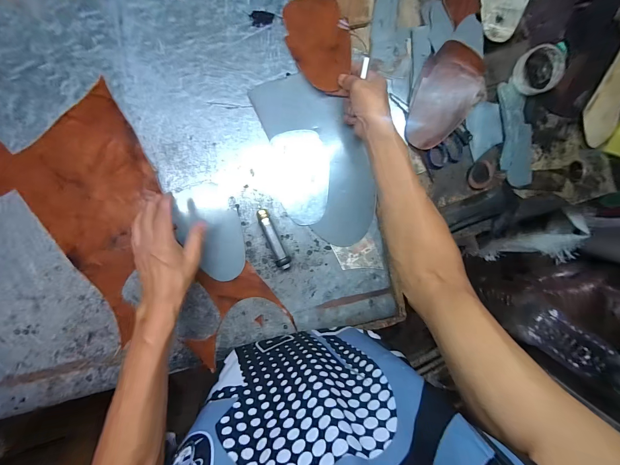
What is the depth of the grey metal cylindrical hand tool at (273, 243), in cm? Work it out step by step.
Edges: (261, 209), (287, 269)
True span parallel to the image plane ≈ 11.3 cm
Span in the image = √((287 − 261)² + (269 − 209)²) = 65 px
Focal length ≈ 270 px
Depth = focal length × true span ÷ span in the image = 270 × 11.3 ÷ 65 = 46.9 cm
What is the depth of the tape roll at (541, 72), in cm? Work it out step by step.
Edges: (513, 69), (565, 69)
True span parallel to the image plane ≈ 10.4 cm
Span in the image = 565 − 513 = 52 px
Depth = focal length × true span ÷ span in the image = 270 × 10.4 ÷ 52 = 54.0 cm
